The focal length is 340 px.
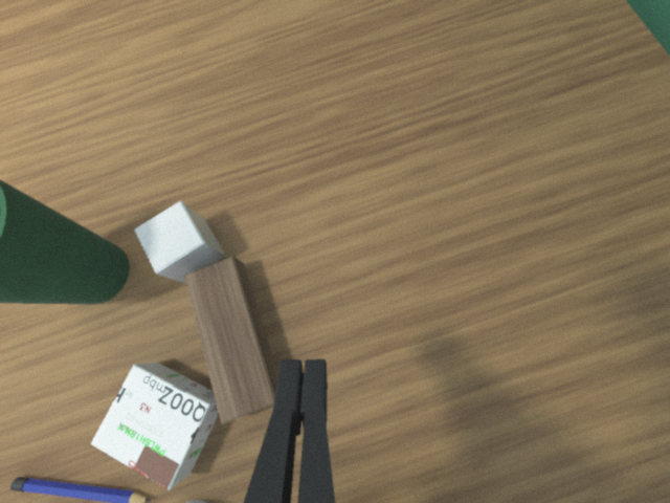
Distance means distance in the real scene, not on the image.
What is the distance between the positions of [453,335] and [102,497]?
0.856 feet

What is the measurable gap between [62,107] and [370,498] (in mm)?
424

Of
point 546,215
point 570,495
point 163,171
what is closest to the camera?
point 570,495

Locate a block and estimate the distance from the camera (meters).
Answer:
[232, 339], 0.225 meters

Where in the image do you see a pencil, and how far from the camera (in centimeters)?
[76, 490], 22.5 centimeters

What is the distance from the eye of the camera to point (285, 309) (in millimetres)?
253

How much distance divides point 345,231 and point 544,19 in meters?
0.267

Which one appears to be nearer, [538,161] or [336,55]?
[538,161]

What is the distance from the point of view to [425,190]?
0.269 m

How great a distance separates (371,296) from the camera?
0.823 ft

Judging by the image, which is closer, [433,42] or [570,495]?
[570,495]

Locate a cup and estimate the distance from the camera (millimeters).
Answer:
(53, 256), 198 millimeters

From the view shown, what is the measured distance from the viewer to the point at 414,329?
0.794 ft

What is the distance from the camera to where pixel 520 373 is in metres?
0.229

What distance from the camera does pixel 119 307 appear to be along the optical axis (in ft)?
0.868

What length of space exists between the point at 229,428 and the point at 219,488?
0.037 m

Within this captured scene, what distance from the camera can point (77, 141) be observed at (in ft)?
1.016

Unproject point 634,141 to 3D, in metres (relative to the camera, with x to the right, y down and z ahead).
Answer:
(0.237, -0.086, 0.265)

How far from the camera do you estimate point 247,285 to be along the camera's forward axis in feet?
0.819

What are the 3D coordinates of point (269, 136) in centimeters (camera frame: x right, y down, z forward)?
(-5.7, -10.0, 29.4)

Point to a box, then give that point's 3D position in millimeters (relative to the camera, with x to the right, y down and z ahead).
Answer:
[158,423], at (-112, 109, 213)
